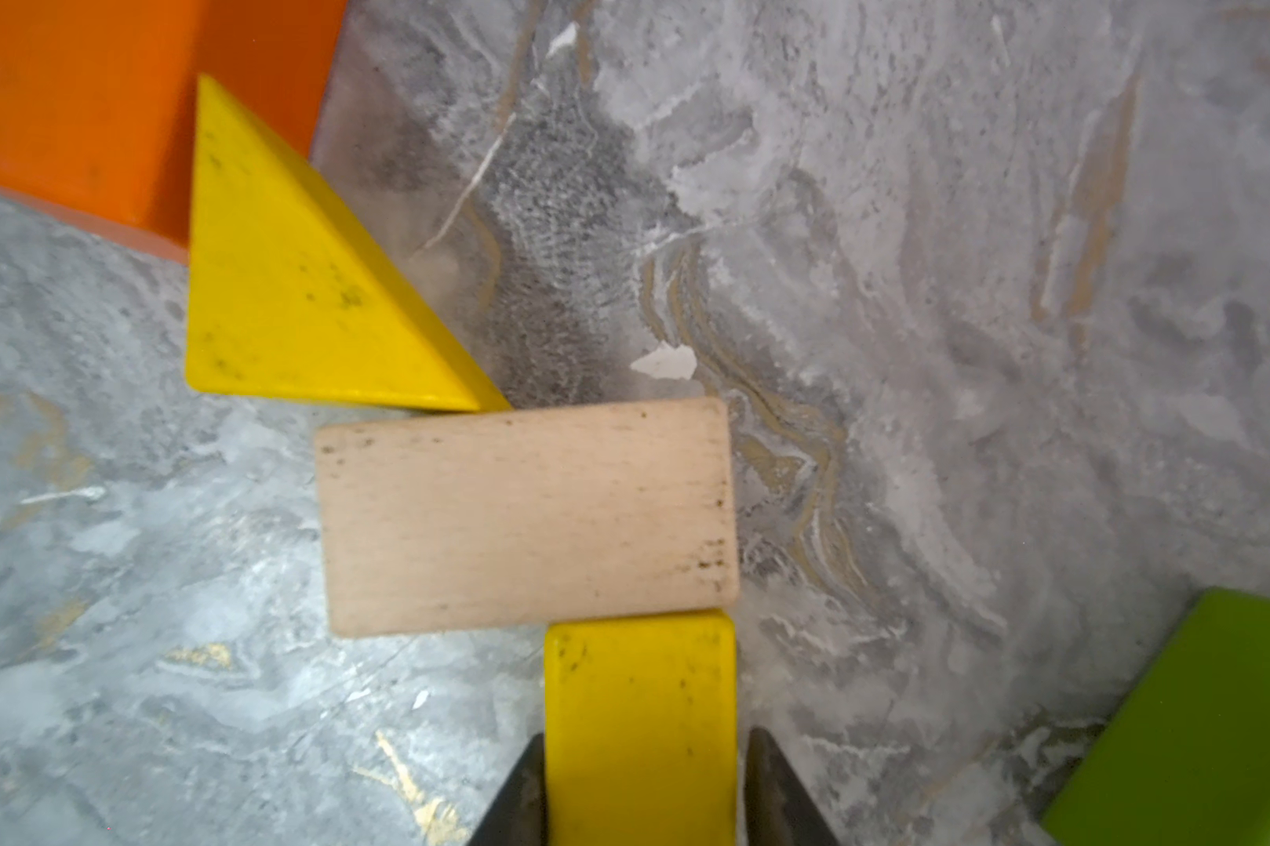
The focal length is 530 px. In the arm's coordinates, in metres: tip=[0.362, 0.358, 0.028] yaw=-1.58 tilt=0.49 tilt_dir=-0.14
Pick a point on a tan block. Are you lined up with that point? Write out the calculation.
Tan block: at (528, 519)
Going straight down, the gripper lands at: (658, 764)
Offset right in the picture ≈ -0.020 m
Offset up in the picture ≈ 0.043 m
Picture right, in the arm's axes = (cos(yaw), sin(yaw)) = (cos(-1.58), sin(-1.58)) = (-0.009, -1.000)
Picture up, in the arm's axes = (-sin(yaw), cos(yaw)) = (1.000, -0.009)
Move = offset right × picture right + offset up × picture up = -0.020 × (-0.009, -1.000) + 0.043 × (1.000, -0.009) = (0.043, 0.020) m
New position = tip + move = (0.362, 0.358) + (0.043, 0.020) = (0.405, 0.378) m
Length of the move = √(0.043² + 0.020²) = 0.047 m
Lined up (within 0.02 m)? 0.047 ≥ 0.02, so no
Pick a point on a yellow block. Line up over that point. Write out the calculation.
Yellow block: at (638, 694)
Going straight down, the gripper lands at: (658, 764)
Offset right in the picture ≈ -0.004 m
Offset up in the picture ≈ 0.019 m
Picture right, in the arm's axes = (cos(yaw), sin(yaw)) = (cos(-1.58), sin(-1.58)) = (-0.009, -1.000)
Picture up, in the arm's axes = (-sin(yaw), cos(yaw)) = (1.000, -0.009)
Move = offset right × picture right + offset up × picture up = -0.004 × (-0.009, -1.000) + 0.019 × (1.000, -0.009) = (0.019, 0.004) m
New position = tip + move = (0.362, 0.358) + (0.019, 0.004) = (0.381, 0.362) m
Length of the move = √(0.019² + 0.004²) = 0.019 m
Lined up before the move (within 0.02 m)? 0.019 < 0.02, so yes
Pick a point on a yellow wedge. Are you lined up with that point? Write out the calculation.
Yellow wedge: at (292, 303)
Going straight down, the gripper lands at: (658, 764)
Offset right in the picture ≈ -0.053 m
Offset up in the picture ≈ 0.071 m
Picture right, in the arm's axes = (cos(yaw), sin(yaw)) = (cos(-1.58), sin(-1.58)) = (-0.009, -1.000)
Picture up, in the arm's axes = (-sin(yaw), cos(yaw)) = (1.000, -0.009)
Move = offset right × picture right + offset up × picture up = -0.053 × (-0.009, -1.000) + 0.071 × (1.000, -0.009) = (0.071, 0.052) m
New position = tip + move = (0.362, 0.358) + (0.071, 0.052) = (0.433, 0.410) m
Length of the move = √(0.071² + 0.052²) = 0.088 m
Lined up (within 0.02 m)? 0.088 ≥ 0.02, so no
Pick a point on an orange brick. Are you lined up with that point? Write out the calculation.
Orange brick: at (72, 99)
Going straight down, the gripper lands at: (658, 764)
Offset right in the picture ≈ -0.081 m
Offset up in the picture ≈ 0.095 m
Picture right, in the arm's axes = (cos(yaw), sin(yaw)) = (cos(-1.58), sin(-1.58)) = (-0.009, -1.000)
Picture up, in the arm's axes = (-sin(yaw), cos(yaw)) = (1.000, -0.009)
Move = offset right × picture right + offset up × picture up = -0.081 × (-0.009, -1.000) + 0.095 × (1.000, -0.009) = (0.096, 0.080) m
New position = tip + move = (0.362, 0.358) + (0.096, 0.080) = (0.458, 0.438) m
Length of the move = √(0.096² + 0.080²) = 0.125 m
Lined up (within 0.02 m)? 0.125 ≥ 0.02, so no
